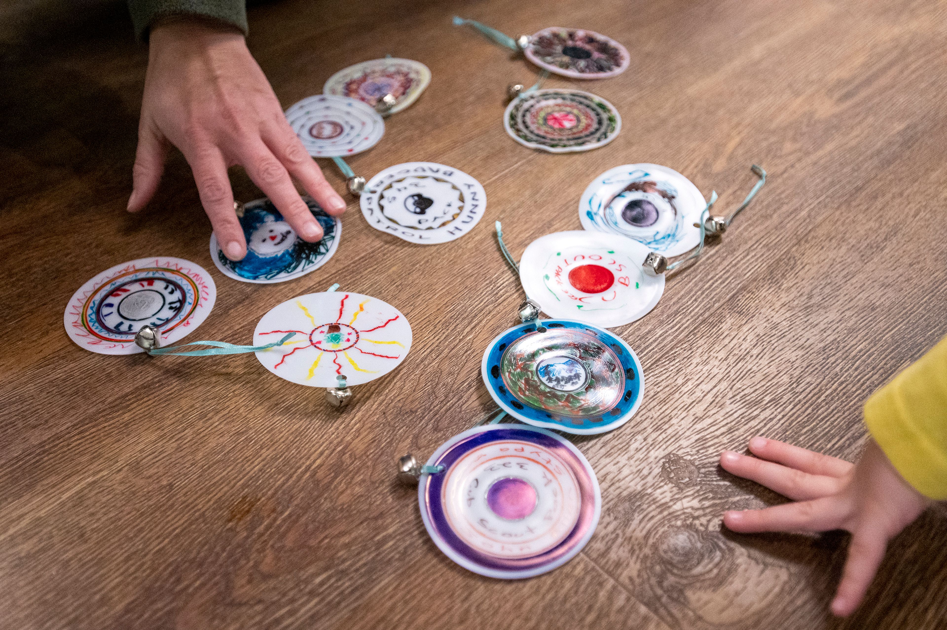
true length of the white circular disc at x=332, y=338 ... 8.8 cm
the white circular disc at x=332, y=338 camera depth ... 48.7 cm
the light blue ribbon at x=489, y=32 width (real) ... 0.7 cm
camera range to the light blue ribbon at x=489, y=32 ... 74.4 cm
